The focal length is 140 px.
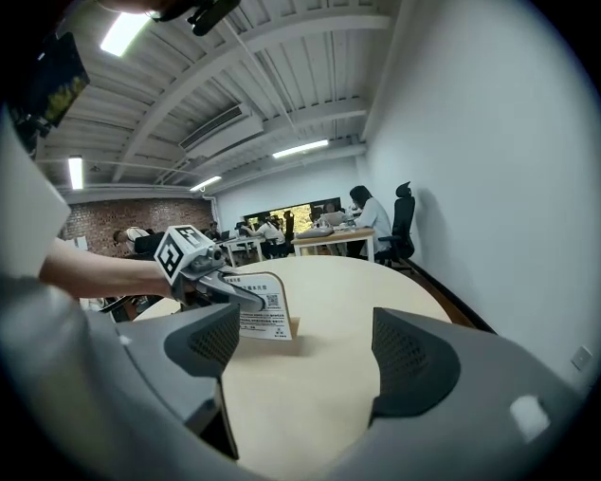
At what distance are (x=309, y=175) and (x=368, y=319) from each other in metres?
4.234

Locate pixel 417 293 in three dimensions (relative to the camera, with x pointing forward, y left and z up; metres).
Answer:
(0.294, -0.299, -0.138)

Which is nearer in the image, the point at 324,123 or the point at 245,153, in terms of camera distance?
the point at 324,123

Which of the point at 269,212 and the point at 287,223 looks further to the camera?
the point at 269,212

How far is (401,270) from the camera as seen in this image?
170.4 cm

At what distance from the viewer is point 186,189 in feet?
11.474

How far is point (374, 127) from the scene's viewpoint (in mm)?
2015

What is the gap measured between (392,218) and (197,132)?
3635 millimetres

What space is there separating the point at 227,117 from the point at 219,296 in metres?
2.498

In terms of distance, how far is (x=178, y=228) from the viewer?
192mm

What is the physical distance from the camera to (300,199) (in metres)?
4.247

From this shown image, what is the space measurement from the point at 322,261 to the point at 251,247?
13.487 feet

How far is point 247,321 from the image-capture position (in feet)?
0.625

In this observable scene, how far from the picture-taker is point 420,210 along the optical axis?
1.382 m

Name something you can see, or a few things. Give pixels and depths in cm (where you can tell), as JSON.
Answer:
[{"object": "tabletop", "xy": [330, 378]}, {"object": "stand", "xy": [276, 320], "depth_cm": 18.6}]

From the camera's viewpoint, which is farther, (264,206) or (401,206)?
(264,206)

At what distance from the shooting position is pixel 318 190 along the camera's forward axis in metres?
4.044

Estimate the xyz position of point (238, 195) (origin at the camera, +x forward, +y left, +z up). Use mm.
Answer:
(4592, 2133, 1523)
